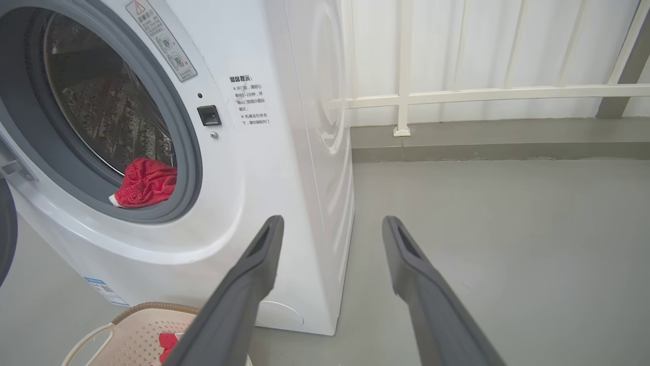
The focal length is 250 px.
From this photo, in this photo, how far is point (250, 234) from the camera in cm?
35.3

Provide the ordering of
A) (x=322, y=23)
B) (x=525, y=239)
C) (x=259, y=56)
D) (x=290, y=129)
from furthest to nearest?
(x=525, y=239), (x=322, y=23), (x=290, y=129), (x=259, y=56)

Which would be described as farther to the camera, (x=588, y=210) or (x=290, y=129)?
(x=588, y=210)

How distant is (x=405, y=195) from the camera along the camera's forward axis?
2.948ft

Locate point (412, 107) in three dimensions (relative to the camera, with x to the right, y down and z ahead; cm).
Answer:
(43.3, -48.0, 121.4)

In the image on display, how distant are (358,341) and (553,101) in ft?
4.430

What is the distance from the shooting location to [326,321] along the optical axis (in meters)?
0.468

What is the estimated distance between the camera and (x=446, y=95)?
1.066 metres

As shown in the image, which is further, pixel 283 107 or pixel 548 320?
pixel 548 320

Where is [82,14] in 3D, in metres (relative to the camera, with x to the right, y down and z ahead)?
(-0.243, -0.192, 0.231)

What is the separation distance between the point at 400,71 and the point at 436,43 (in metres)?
0.177

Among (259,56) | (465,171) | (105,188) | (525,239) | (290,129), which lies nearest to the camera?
(259,56)

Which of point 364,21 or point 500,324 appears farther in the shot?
point 364,21

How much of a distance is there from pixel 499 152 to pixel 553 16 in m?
0.518

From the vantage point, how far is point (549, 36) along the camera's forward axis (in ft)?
2.906

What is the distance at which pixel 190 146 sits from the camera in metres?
0.305

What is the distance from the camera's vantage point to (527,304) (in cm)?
52.7

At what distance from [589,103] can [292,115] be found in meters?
1.507

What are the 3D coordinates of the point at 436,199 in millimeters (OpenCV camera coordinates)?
(391, -21, 861)

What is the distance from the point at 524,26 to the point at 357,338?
1223mm

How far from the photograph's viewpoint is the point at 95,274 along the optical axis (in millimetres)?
540

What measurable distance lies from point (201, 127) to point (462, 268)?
64.8 centimetres

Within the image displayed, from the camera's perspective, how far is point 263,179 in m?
0.291
